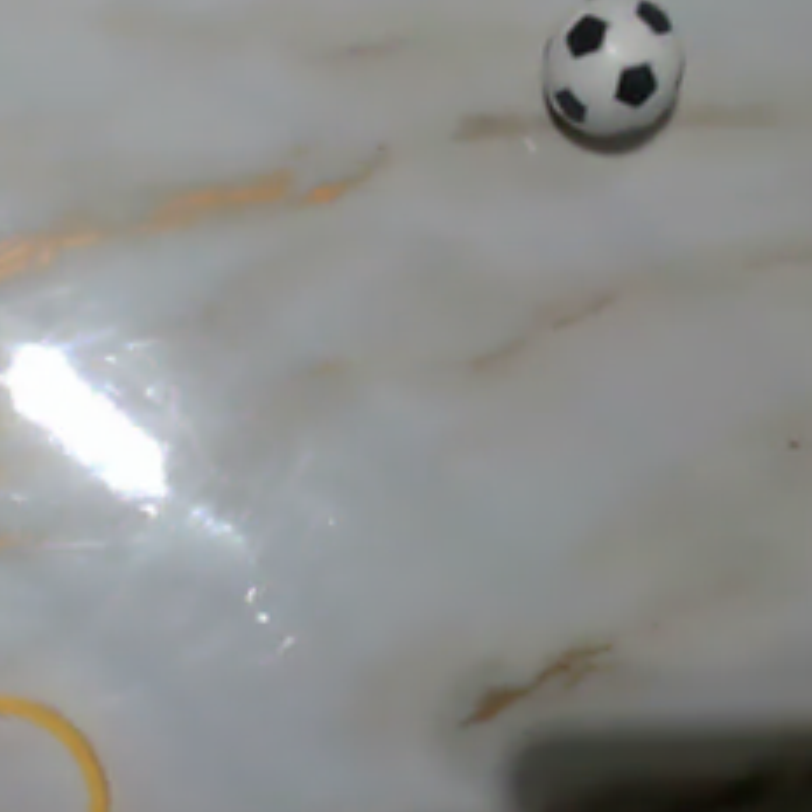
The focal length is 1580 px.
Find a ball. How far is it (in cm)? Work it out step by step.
Position in the image: (610, 50)
Edges: (544, 66), (680, 66)
Apparent span = 680 - 544 = 136 px
True span ≈ 3.4 cm
Depth = focal length × true span / apparent span = 1580 × 3.4 / 136 = 39.5 cm
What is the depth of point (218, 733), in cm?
42.3
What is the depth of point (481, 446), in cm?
42.6
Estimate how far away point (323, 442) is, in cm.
42.6
